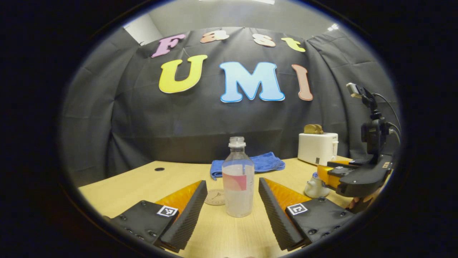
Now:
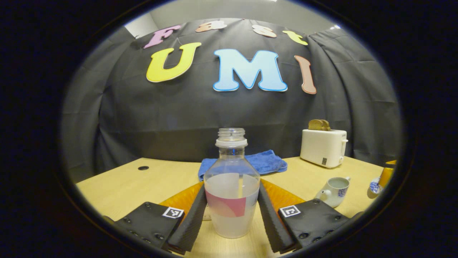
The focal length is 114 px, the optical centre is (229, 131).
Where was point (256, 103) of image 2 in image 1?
[257, 111]
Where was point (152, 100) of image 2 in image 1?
[166, 109]
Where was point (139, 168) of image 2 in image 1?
[153, 170]
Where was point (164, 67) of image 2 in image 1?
[175, 79]
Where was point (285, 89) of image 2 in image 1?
[283, 98]
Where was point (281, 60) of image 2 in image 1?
[279, 70]
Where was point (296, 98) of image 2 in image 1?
[294, 106]
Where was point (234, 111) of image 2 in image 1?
[239, 119]
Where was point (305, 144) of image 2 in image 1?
[301, 147]
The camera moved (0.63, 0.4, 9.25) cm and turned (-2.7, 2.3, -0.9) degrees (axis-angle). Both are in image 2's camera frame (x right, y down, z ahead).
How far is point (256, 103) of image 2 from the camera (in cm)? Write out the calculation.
In image 1: (257, 111)
Lens distortion: too large to triangulate
Estimated depth ≈ 52.5 cm
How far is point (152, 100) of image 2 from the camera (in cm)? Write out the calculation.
In image 1: (166, 109)
Lens distortion: too large to triangulate
Estimated depth ≈ 49.8 cm
